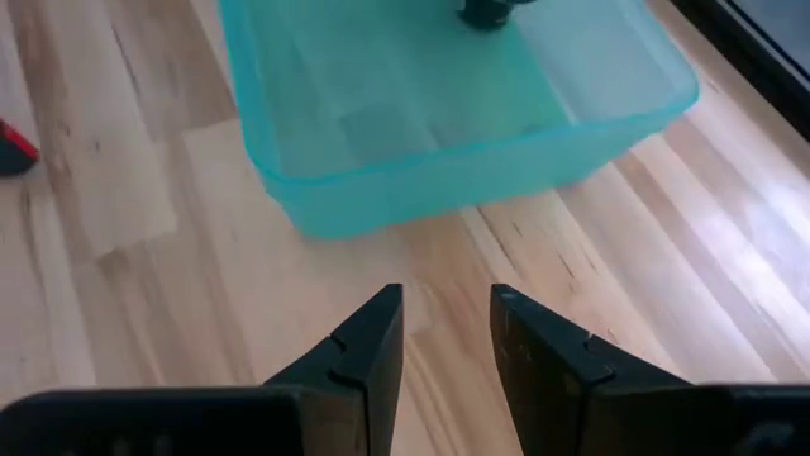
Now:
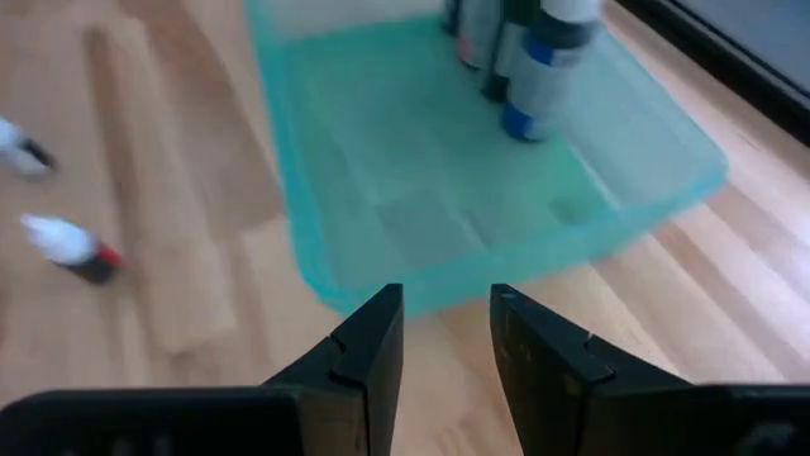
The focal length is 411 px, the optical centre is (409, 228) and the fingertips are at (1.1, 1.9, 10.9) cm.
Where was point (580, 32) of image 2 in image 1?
out of view
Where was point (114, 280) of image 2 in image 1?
[27, 169]
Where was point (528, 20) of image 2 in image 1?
out of view
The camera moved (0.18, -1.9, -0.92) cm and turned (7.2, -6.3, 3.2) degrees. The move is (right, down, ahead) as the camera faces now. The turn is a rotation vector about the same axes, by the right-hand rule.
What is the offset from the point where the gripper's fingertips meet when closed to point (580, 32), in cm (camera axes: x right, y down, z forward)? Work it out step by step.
In image 1: out of view, so can't triangulate
Depth ≈ 20.2 cm
Right of the camera = (x - centre x) · depth / focal length = (580 - 409) · 20.2 / 411 = 8.4 cm
Down from the camera = (y - centre y) · depth / focal length = (32 - 228) · 20.2 / 411 = -9.6 cm
From the fingertips = (right, down, depth) - fingertips = (8.4, -9.6, 20.2) - (1.1, 1.9, 10.9) = (7.3, -11.5, 9.3) cm
If I closed now, would that point be between the fingertips? no
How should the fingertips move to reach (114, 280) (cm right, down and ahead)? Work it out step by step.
In image 1: (27, 169)
Lens distortion: small
Corrected for the turn = (27, 169) rotated by (-7.2, 6.3, -3.2) degrees = (105, 242)
Shift in y = 242 - 280 = -38 px
Pixels from centre = 242 - 228 = 14 px
Depth = (focal length · move down - pixels from centre · move ahead) / shift = (411 · (-1.9) - 14 · (-0.92)) / (-38) = (-780.9 - (-12.88)) / (-38) = -768.02 / (-38) = 20.2 cm
Right of the camera ≈ -14.7 cm
Down from the camera ≈ 2.6 cm
From the fingertips = (right, down, depth) - fingertips = (-14.7, 2.6, 20.2) - (1.1, 1.9, 10.9) = (-15.8, 0.7, 9.3) cm
If I closed now, would that point be between the fingertips? no
